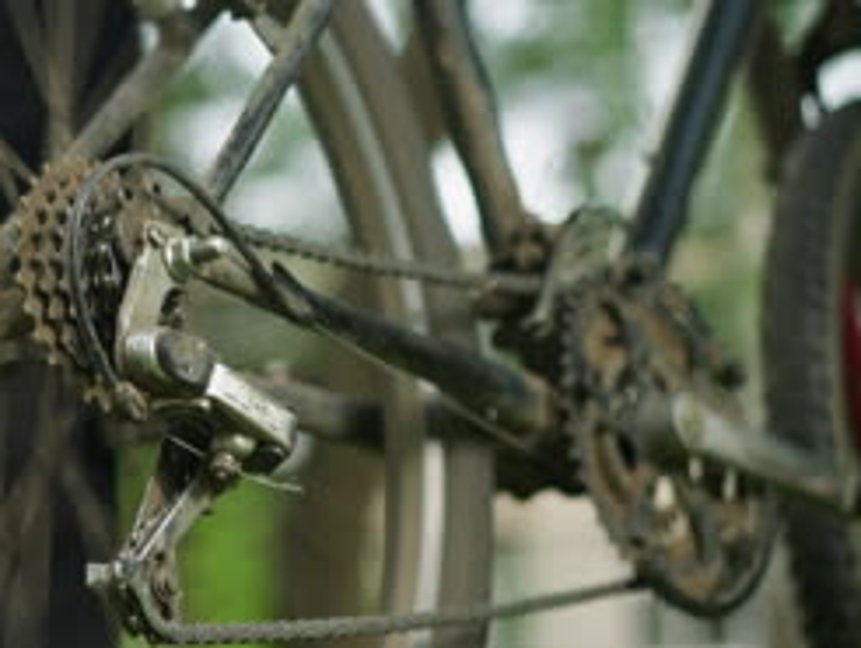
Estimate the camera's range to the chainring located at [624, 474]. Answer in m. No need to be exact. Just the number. 1.19
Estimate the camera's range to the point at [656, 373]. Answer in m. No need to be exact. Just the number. 1.21
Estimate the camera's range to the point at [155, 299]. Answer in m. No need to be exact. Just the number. 0.97
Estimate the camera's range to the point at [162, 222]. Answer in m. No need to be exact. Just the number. 0.99
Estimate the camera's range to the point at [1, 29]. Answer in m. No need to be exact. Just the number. 1.12
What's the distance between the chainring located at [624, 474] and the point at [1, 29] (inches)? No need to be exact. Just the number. 13
